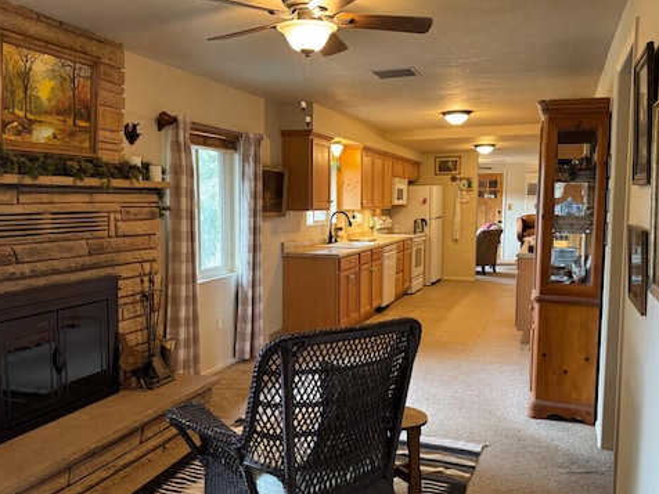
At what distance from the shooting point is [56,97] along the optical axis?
10.7 ft

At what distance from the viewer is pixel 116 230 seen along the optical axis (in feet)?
12.0

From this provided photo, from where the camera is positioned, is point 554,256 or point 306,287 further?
point 306,287

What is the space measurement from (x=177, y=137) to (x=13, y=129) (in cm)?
136

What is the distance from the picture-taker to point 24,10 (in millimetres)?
3049

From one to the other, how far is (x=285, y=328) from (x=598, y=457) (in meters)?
3.40

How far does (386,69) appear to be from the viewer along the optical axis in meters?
4.39

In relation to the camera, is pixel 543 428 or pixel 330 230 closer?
pixel 543 428

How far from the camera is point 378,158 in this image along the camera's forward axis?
26.5 feet

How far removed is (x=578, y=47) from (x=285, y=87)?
2.40 m

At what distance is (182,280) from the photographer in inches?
167

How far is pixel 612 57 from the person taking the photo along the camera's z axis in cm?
371

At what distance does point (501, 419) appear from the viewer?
390 cm

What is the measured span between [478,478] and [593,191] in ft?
6.32

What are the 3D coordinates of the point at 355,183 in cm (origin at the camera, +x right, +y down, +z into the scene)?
(33, -81, 753)

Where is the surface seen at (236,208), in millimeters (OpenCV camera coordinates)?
(-844, -347, 5282)

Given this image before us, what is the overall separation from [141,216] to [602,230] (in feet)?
9.73

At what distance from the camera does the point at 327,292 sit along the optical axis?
5.90 metres

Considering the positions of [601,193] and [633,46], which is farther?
[601,193]

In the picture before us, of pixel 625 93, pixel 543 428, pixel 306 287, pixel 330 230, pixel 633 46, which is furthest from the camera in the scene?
pixel 330 230

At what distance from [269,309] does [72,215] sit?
9.10 feet

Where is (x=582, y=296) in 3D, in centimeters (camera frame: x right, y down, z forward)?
(163, 32, 379)

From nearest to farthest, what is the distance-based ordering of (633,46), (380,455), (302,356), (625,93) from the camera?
(302,356) → (380,455) → (633,46) → (625,93)
